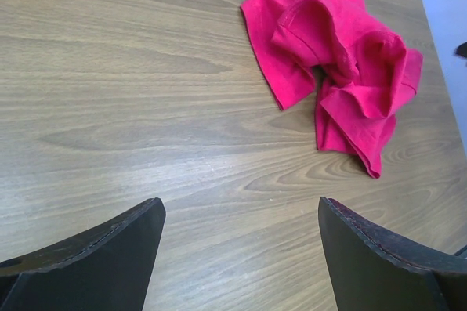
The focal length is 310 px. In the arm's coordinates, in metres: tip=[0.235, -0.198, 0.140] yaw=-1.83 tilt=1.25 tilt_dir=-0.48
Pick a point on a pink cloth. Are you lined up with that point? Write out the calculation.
Pink cloth: pixel (307, 23)
Spot straight below the gripper: (157, 229)
Error right in the image ≈ 0.123 m
Error up in the image ≈ 0.221 m
Image right, in the arm's axes = (cos(yaw), sin(yaw)) = (cos(-1.83), sin(-1.83)) = (-0.256, -0.967)
Image up, in the arm's axes = (-sin(yaw), cos(yaw)) = (0.967, -0.256)
Move = error right × image right + error up × image up = 0.123 × (-0.256, -0.967) + 0.221 × (0.967, -0.256) = (0.182, -0.176) m
Target = tip + move = (0.235, -0.198) + (0.182, -0.176) = (0.417, -0.374) m
Length of the move = √(0.182² + (-0.176)²) = 0.253 m
Lined up (within 0.02 m)? 0.253 ≥ 0.02, so no
